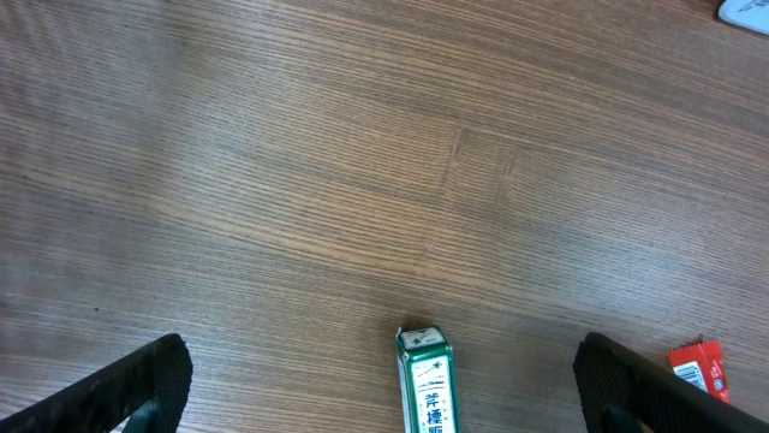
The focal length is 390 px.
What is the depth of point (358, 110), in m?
0.230
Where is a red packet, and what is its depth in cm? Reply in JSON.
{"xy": [698, 359], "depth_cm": 27.2}
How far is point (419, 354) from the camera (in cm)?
22.2
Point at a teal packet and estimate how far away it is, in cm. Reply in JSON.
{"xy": [425, 353], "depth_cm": 22.2}
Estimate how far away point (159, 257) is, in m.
0.227
